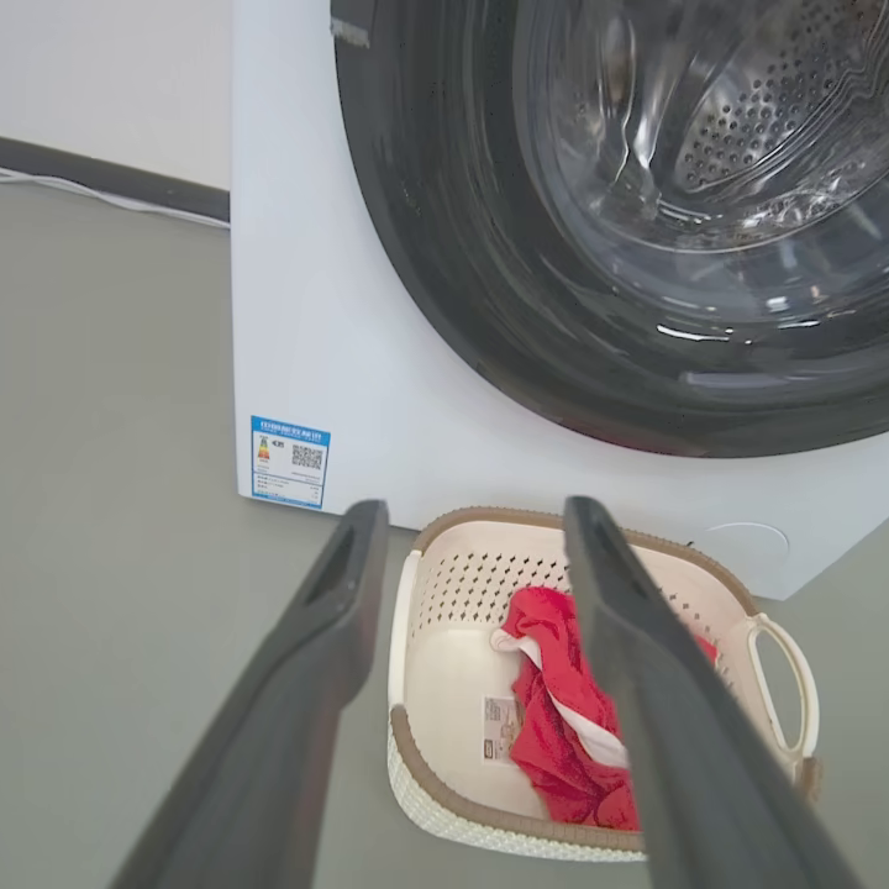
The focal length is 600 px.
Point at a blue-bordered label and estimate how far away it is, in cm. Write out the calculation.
Pixel: (292, 448)
Endpoints: (251, 458), (326, 467)
Size in pixels = sqrt((326 - 251)^2 + (467 - 458)^2) = 76 px
Real size: about 7.4 cm
Depth = focal length * real size / size in pixels = 600 * 7.4 / 76 = 58.4 cm
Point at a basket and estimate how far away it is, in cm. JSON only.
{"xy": [489, 551], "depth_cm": 53.3}
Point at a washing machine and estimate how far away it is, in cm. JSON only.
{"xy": [680, 251], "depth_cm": 43.6}
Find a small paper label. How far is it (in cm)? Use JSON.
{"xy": [500, 714], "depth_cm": 53.5}
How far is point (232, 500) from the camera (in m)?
0.63
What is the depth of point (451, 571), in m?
0.54
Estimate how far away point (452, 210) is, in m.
0.38
